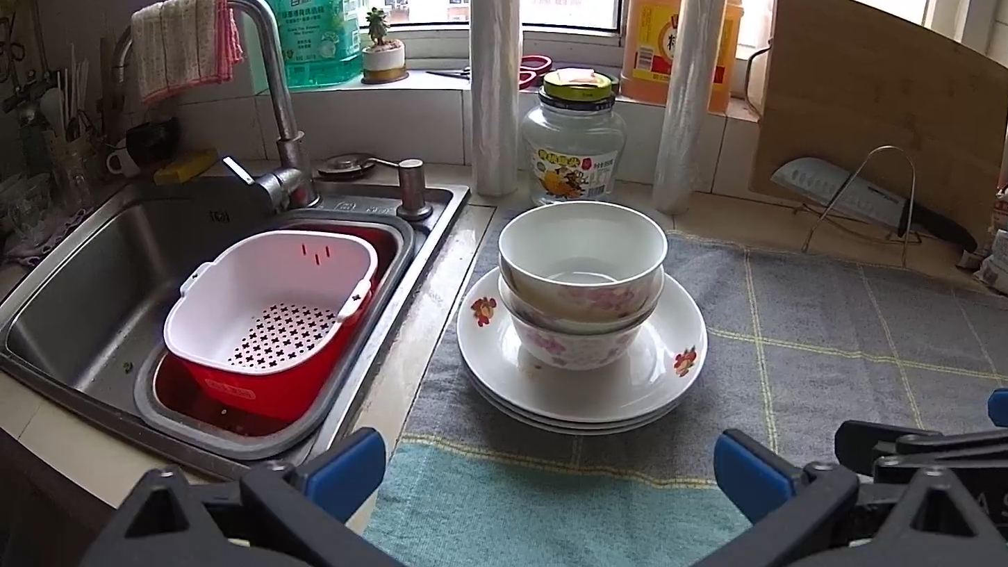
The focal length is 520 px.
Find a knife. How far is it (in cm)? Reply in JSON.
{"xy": [816, 178], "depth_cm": 51.5}
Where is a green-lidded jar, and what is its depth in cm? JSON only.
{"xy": [573, 134], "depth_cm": 52.0}
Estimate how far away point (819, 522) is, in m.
0.070
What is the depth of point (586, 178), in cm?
54.4
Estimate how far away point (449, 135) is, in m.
0.651
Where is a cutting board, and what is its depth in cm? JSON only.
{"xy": [858, 78], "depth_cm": 46.8}
